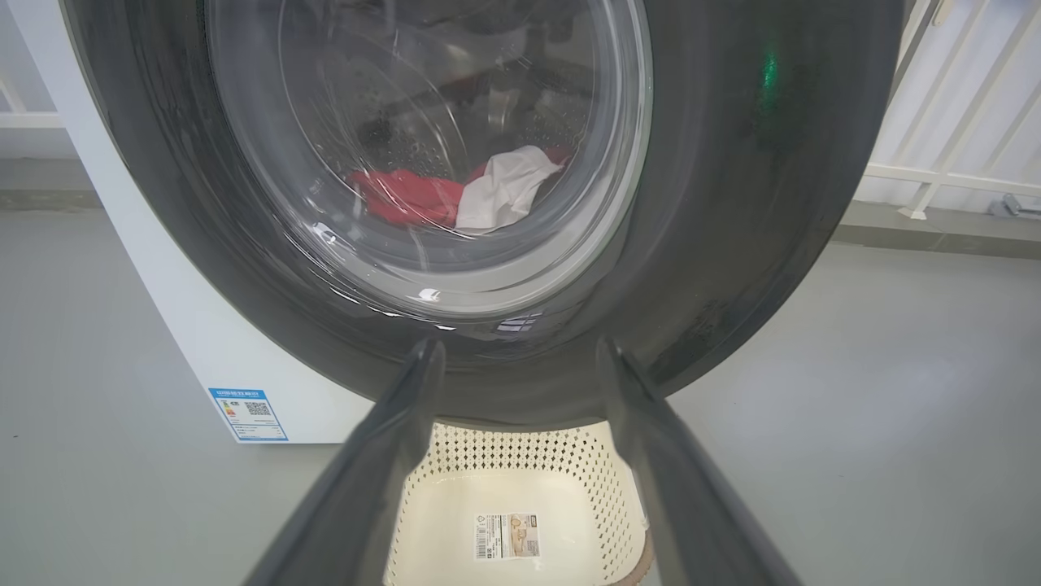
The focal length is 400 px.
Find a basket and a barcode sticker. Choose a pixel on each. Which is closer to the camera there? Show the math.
Basket: at (543, 483), depth ≈ 55.4 cm
Barcode sticker: at (504, 531), depth ≈ 50.0 cm
Comparison: 50.0 < 55.4
Closer to the camera: barcode sticker
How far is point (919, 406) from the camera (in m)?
0.726
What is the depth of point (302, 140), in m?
0.378
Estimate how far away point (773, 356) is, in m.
0.816
